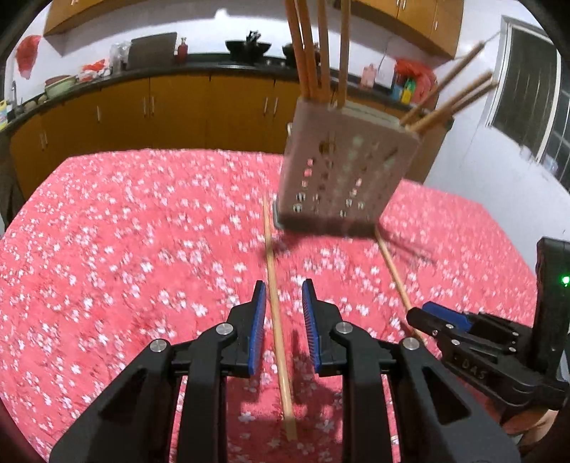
Question: the depth at point [407, 400] (centimeters)? Use a full sentence.
Answer: Point [407, 400] has a depth from the camera of 4.5 cm.

Question: Any idea how far point [363, 119] is from point [407, 400] (centimeters)? Use a full sentence.
Answer: Measured in 3D, the distance from point [363, 119] to point [407, 400] is 19.2 cm.

Question: What's the distance from my viewpoint to point [386, 348] (centimeters)? Use a full sentence.
Answer: Judging by eye, point [386, 348] is 7.0 cm from the camera.

Question: Tell me how far into the scene point [363, 119] sits, measured from the camera. (in centimeters) Use a full sentence.
Answer: Point [363, 119] appears at a camera distance of 16.2 cm.

